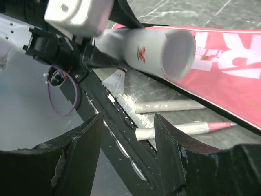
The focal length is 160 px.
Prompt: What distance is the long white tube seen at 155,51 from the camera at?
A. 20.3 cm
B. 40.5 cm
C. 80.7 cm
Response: A

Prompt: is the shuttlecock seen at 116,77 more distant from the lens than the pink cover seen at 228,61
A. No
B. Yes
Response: B

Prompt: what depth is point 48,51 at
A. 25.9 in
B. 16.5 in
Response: B

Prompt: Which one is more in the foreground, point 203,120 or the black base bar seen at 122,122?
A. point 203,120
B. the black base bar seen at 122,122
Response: A

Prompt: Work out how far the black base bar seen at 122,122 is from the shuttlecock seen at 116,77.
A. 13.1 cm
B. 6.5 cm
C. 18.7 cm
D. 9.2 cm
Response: A

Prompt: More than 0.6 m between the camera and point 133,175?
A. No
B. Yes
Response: A

